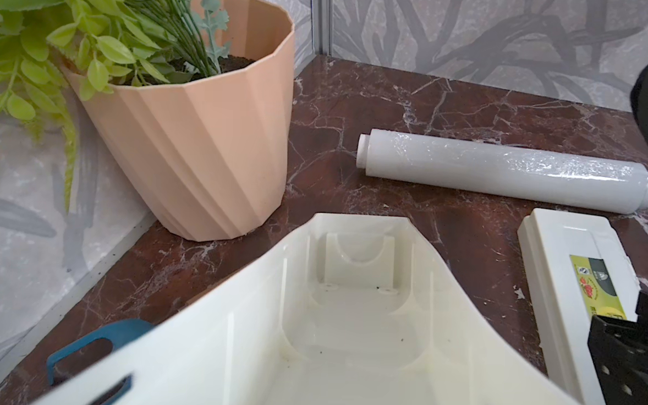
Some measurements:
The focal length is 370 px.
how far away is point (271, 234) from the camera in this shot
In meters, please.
about 0.417 meters

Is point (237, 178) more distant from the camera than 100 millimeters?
yes

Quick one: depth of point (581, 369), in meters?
about 0.274 meters

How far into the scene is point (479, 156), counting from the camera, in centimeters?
about 43.4 centimeters

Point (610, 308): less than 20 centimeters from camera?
no

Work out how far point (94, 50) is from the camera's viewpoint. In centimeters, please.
about 21.6 centimeters

